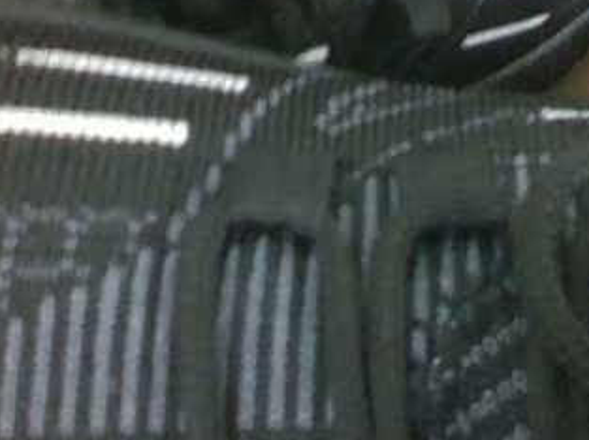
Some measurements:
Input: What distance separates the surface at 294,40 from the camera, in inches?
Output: 7.4 inches.
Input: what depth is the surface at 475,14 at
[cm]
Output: 22.5 centimeters.
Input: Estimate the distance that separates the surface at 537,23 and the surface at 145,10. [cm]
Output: 10.2 centimeters.
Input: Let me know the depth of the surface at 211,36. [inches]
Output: 7.2 inches.
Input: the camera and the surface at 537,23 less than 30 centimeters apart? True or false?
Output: True.
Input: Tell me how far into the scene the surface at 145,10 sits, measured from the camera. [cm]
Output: 17.7 centimeters.
